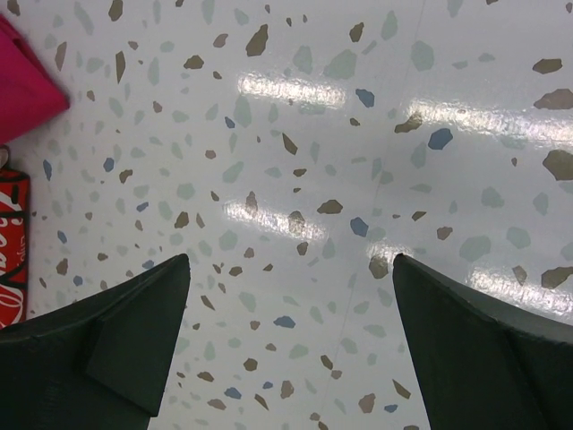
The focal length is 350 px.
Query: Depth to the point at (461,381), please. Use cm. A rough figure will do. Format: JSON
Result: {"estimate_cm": 9}
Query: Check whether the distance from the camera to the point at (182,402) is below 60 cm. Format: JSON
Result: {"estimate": true}
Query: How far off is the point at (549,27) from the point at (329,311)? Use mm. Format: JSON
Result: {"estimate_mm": 233}
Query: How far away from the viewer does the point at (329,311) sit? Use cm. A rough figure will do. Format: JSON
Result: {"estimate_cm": 28}
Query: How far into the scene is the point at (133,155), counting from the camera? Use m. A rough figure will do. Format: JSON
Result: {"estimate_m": 0.32}
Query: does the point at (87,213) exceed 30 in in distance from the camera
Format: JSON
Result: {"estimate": false}
